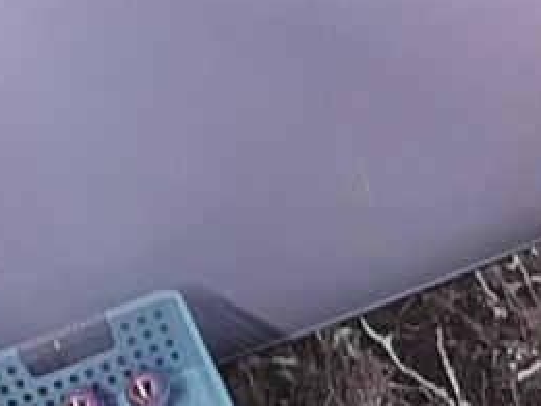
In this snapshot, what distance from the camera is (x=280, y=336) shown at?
0.681 meters

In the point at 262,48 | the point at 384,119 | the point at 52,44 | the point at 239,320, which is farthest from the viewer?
the point at 239,320

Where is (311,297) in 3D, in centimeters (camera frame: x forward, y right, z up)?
(66.7, 3.9, -8.9)

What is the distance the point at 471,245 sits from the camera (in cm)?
69.9

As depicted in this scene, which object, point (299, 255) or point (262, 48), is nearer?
point (262, 48)

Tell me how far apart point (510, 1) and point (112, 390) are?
48.4cm

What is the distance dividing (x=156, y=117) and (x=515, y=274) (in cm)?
34.9

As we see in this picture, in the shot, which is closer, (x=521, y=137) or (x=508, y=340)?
(x=508, y=340)

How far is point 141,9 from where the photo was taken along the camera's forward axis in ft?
1.635

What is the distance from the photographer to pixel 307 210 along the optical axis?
2.037 ft

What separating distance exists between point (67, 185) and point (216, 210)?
126 millimetres

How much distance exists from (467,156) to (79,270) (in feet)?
1.196

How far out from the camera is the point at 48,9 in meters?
0.478

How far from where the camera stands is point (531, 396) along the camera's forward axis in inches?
19.95

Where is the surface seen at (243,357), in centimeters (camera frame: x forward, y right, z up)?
(60.9, -2.3, -13.4)

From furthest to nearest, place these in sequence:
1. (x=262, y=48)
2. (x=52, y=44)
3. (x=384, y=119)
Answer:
1. (x=384, y=119)
2. (x=262, y=48)
3. (x=52, y=44)

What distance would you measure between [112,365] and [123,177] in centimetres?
15.9

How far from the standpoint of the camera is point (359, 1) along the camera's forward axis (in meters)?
0.545

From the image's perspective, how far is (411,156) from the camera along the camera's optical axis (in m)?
0.628

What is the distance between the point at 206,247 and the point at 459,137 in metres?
0.249

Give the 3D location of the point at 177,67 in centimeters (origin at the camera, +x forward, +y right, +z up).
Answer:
(52.7, -7.0, 10.3)

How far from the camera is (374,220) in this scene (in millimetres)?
648
